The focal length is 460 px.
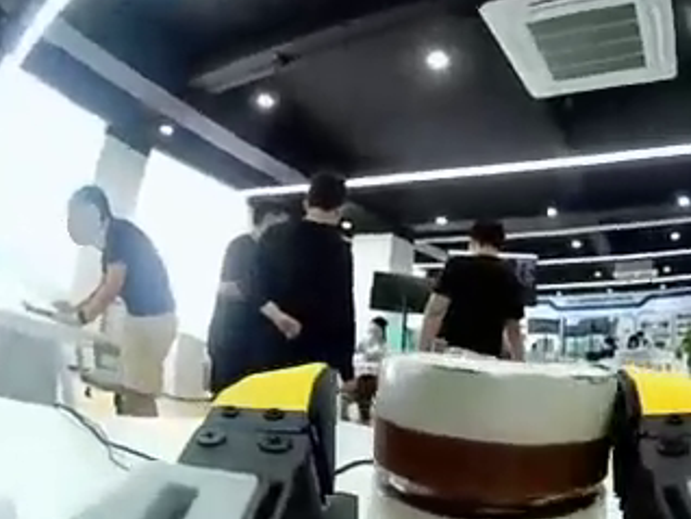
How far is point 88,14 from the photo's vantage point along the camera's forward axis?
2847 millimetres

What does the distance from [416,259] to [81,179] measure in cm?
427.5

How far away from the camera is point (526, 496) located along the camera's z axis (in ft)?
0.266

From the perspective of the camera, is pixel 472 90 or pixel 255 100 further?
pixel 255 100

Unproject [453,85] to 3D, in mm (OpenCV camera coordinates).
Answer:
(762, -1265, 3105)

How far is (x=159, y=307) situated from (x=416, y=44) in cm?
222.7

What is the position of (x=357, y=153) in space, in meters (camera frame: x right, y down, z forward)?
(0.108, -1.050, 4.485)

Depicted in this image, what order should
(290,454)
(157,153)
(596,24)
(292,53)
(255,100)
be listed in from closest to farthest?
(290,454) < (596,24) < (292,53) < (255,100) < (157,153)

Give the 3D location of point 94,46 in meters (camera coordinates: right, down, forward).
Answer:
(-2.196, -1.548, 3.101)

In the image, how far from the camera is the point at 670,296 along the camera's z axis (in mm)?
4764

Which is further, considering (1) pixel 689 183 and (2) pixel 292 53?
(1) pixel 689 183

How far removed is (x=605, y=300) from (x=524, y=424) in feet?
19.736

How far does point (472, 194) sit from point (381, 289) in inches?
71.26

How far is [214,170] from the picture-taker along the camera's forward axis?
517.1 centimetres

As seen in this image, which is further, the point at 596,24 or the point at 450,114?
the point at 450,114

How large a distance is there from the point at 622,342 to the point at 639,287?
2.471ft

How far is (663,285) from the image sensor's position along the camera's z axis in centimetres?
485.3

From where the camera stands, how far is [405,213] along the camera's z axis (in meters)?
5.753

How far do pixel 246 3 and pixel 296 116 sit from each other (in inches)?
56.18

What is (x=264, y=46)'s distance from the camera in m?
3.038

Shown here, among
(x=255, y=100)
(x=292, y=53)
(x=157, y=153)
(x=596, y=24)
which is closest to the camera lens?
(x=596, y=24)

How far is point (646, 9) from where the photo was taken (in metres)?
1.620

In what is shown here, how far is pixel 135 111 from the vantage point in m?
4.175
